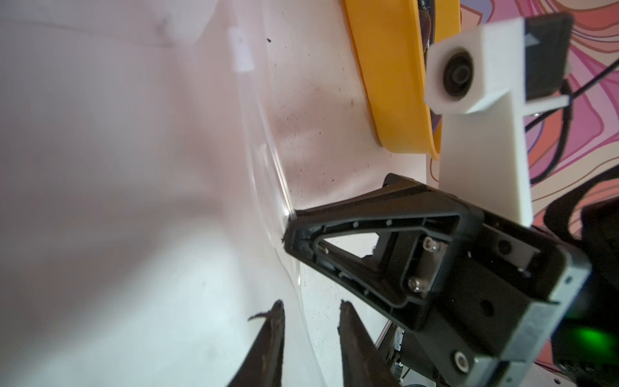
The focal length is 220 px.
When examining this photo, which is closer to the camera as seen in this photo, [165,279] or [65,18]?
[65,18]

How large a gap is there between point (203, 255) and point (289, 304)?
3.51 inches

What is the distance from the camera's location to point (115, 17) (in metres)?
0.089

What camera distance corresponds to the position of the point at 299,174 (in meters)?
0.179

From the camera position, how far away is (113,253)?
0.094 meters

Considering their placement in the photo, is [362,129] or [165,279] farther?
[362,129]

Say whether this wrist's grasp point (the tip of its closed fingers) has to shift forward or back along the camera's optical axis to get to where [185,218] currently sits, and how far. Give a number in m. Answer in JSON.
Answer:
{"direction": "forward", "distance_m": 0.020}

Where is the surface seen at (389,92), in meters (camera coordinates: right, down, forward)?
(0.087, -0.101, 0.238)

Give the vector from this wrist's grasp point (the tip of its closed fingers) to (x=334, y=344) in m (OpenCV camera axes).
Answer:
(0.025, 0.106, 0.139)

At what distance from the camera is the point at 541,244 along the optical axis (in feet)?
0.281

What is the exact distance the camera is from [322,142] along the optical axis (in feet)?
0.665

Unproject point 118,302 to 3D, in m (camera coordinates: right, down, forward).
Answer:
(-0.086, 0.047, 0.096)

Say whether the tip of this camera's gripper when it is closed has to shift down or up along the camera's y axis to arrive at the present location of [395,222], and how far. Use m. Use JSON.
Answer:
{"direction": "up", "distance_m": 0.036}

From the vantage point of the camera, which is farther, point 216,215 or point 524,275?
point 216,215

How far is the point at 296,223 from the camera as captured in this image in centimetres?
10.6

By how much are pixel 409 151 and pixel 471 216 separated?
0.623ft

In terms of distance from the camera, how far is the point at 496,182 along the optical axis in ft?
0.350

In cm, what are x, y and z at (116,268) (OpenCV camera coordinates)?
(-8.6, 3.2, 9.5)

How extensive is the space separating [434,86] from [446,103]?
0.037ft

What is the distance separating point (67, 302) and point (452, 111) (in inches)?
7.20

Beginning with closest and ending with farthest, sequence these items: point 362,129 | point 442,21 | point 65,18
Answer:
point 65,18 < point 362,129 < point 442,21

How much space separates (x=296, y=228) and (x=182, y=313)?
0.076m

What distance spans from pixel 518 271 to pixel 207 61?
0.175m

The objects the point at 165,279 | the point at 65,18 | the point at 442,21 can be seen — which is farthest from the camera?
the point at 442,21

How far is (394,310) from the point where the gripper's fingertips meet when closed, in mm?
47

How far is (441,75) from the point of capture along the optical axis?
4.22 inches

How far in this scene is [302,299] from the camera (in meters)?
0.193
